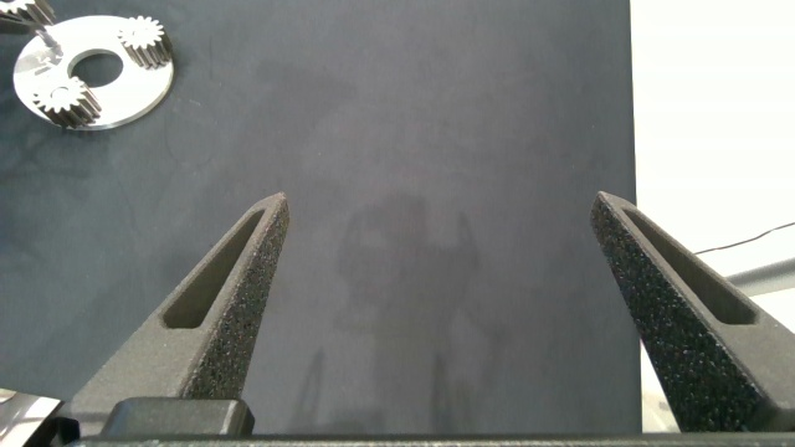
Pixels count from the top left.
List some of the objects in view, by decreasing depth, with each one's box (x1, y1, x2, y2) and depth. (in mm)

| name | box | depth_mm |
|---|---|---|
| small metal gear | [118, 16, 171, 68] | 387 |
| small metal gear | [34, 77, 101, 128] | 352 |

